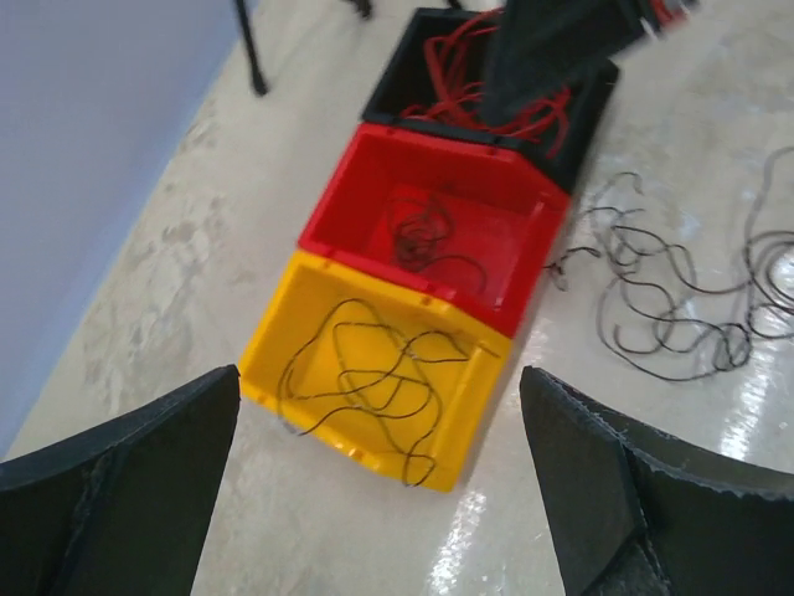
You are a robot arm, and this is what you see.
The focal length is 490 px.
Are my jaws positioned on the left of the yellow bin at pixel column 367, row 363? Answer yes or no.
no
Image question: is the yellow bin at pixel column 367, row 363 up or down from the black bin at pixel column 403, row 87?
down
